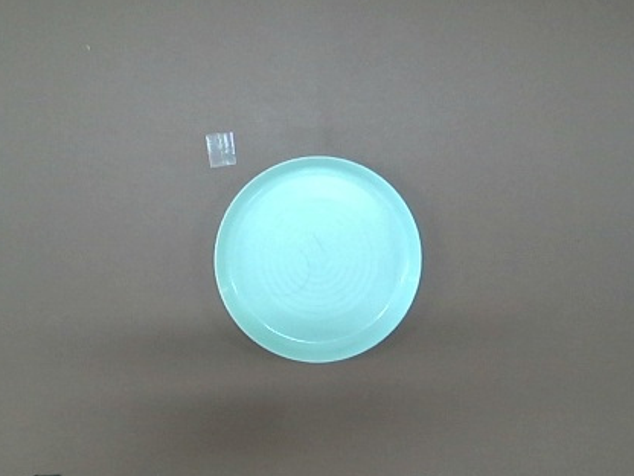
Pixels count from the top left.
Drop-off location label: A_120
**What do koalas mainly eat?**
Eucalyptus leaves.

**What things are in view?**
A round light green plate and a small clear square piece on a brown surface, with a bit of something dark at the bottom left edge.

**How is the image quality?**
Slightly soft and grainy, with dim edges.

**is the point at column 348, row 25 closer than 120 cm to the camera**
yep

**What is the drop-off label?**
A_120

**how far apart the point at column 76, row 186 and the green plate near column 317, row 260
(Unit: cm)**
23.0 cm

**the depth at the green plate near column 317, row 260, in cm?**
54.2 cm

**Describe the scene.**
A round, pale mint plate with faint rings sits near the middle of a plain brown surface. A small transparent square piece lies just above and to the left of it. The rest of the surface is mostly empty.

